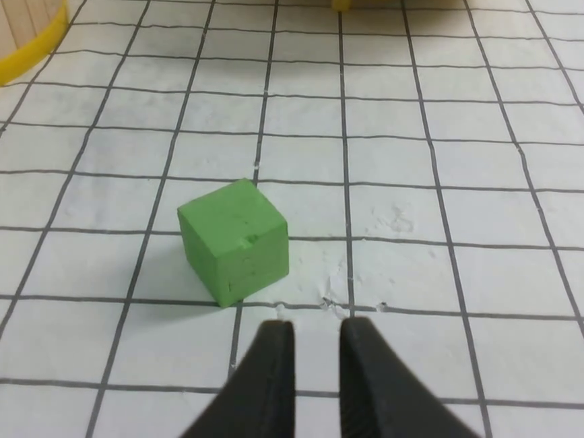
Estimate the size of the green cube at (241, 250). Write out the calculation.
Real size ≈ 4.7 cm
Edges: (212, 192), (260, 288)
Apparent size = √((260 - 212)² + (288 - 192)²) = 107 px
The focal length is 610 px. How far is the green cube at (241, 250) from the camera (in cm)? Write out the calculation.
Depth = focal length · real size / apparent size = 610 · 4.7 / 107 = 26.8 cm
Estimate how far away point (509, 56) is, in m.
0.42
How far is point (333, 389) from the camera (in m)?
0.24
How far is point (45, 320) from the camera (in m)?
0.26
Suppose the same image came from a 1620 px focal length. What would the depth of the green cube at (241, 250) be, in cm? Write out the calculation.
Depth = focal length · real size / apparent size = 1620 · 4.7 / 107 = 71.2 cm
